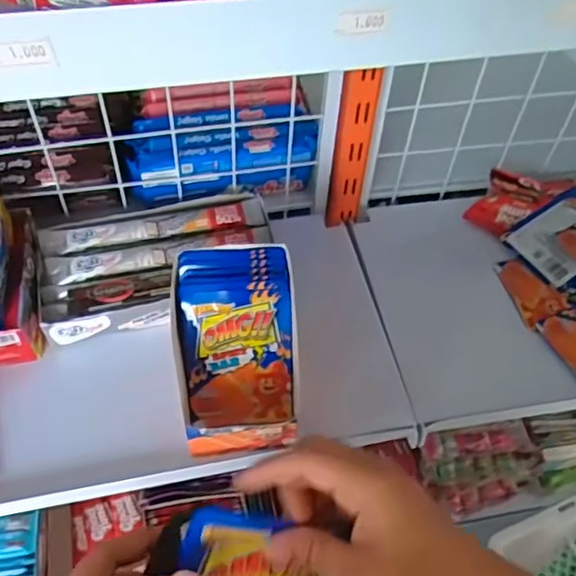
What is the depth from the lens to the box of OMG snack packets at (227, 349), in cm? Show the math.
Edge pixels: (226, 245), (244, 451)
Physical span across the line of sight ≈ 18.0 cm
Span in the image = √((244 − 226)² + (451 − 245)²) = 207 px
Focal length ≈ 600 px
Depth = focal length × physical span / span in the image = 600 × 18.0 / 207 = 52.2 cm
